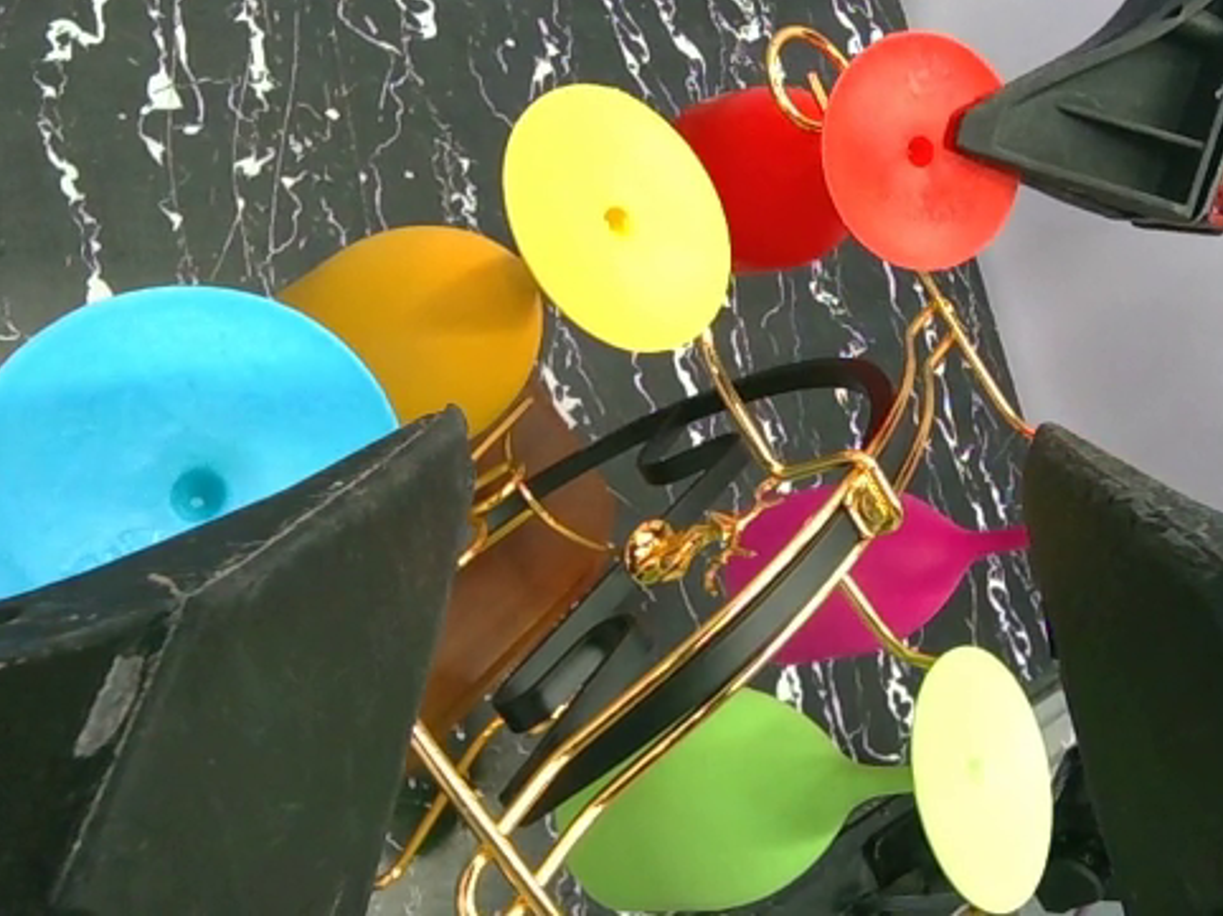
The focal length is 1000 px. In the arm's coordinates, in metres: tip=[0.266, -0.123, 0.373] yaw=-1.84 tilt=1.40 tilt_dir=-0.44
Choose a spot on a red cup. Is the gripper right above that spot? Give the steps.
Red cup: at (762, 161)
Where the gripper would land: (95, 646)
Offset right in the picture: about 0.127 m
Offset up in the picture: about 0.172 m
Picture right, in the arm's axes = (cos(yaw), sin(yaw)) = (cos(-1.84), sin(-1.84)) = (-0.266, -0.964)
Picture up, in the arm's axes = (-sin(yaw), cos(yaw)) = (0.964, -0.266)
Move = offset right * picture right + offset up * picture up = 0.127 * (-0.266, -0.964) + 0.172 * (0.964, -0.266) = (0.132, -0.168) m
Target = tip + move = (0.266, -0.123) + (0.132, -0.168) = (0.398, -0.291) m
Length of the move = sqrt(0.132^2 + (-0.168)^2) = 0.214 m
Lined up (within 0.02 m)? 0.214 >= 0.02, so no
